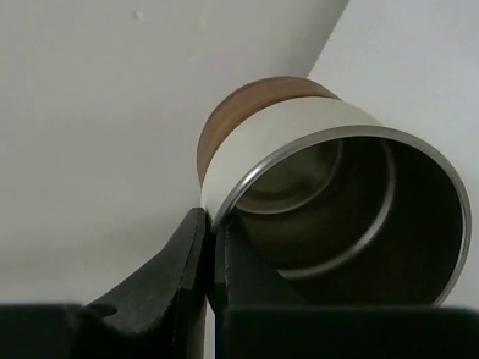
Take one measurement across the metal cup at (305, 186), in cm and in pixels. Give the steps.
Physical size ≈ 9.4 cm
Opposite edges: (203, 131), (459, 270)
Size in the image = √((459 − 203)² + (270 − 131)²) = 291 px
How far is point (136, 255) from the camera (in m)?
0.618
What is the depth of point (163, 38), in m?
0.451
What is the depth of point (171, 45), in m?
0.459
